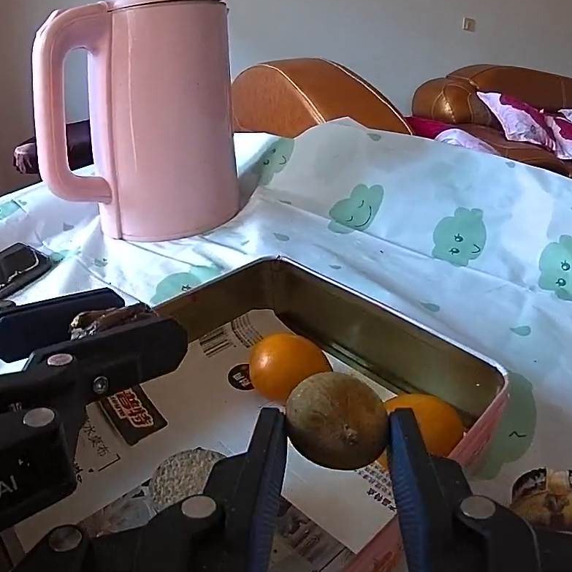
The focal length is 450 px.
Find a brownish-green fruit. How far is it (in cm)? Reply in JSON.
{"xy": [337, 421], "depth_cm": 11.0}
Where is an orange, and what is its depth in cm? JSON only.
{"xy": [284, 361], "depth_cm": 20.3}
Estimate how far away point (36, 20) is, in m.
1.46
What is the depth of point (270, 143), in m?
0.46
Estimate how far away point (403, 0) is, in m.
2.17
